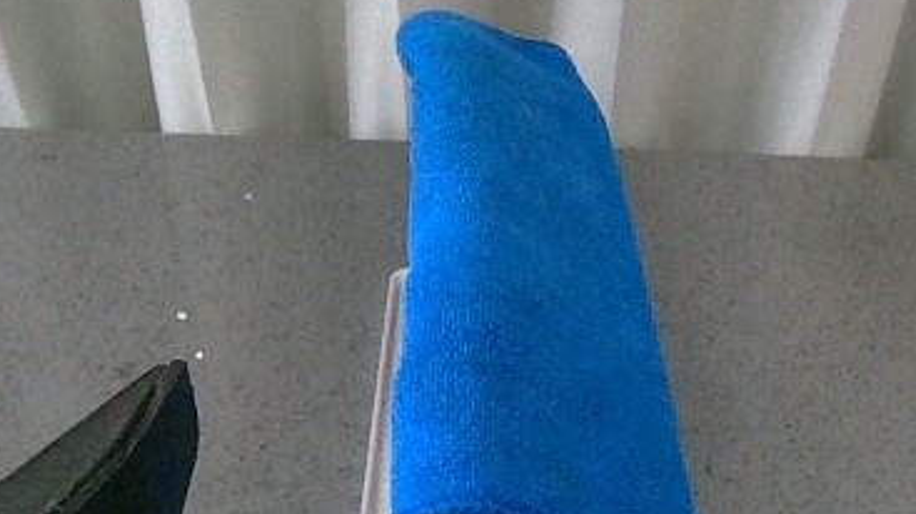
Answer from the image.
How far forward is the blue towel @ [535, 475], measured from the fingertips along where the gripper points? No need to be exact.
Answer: 0.14 metres
